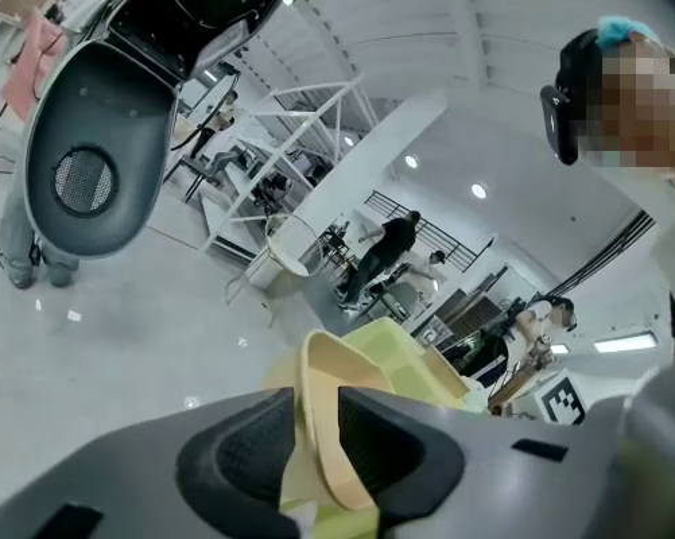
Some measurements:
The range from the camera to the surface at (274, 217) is 171 centimeters.
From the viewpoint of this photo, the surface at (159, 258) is 98 centimeters away.
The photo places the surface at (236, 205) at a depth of 147 centimeters.
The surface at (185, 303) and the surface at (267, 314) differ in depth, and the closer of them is the surface at (185, 303).
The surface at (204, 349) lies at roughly 79 centimeters from the camera.
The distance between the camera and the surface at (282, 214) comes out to 173 centimeters.
